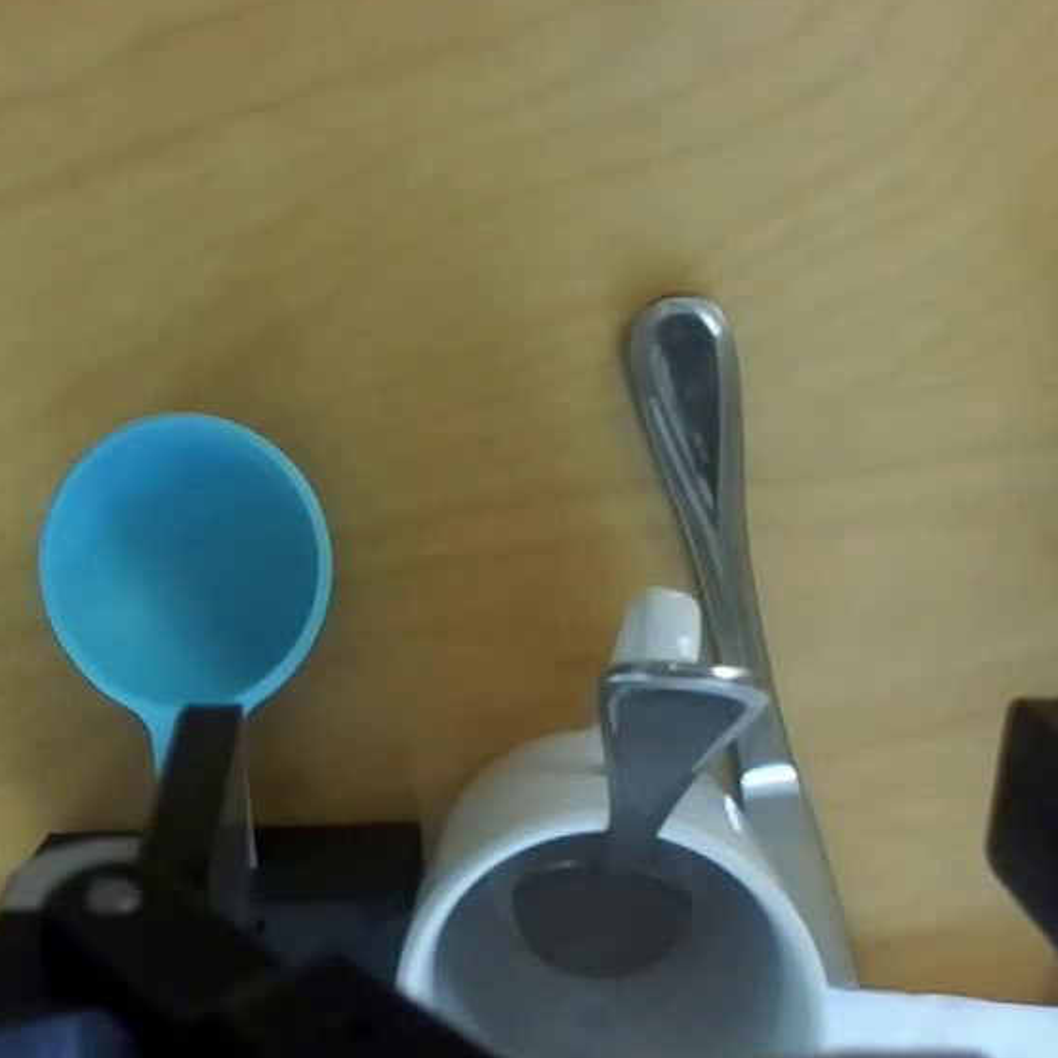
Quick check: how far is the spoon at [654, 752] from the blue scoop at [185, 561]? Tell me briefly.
roughly 17.5 cm

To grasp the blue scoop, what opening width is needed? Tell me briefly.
Approximately 7.3 cm.

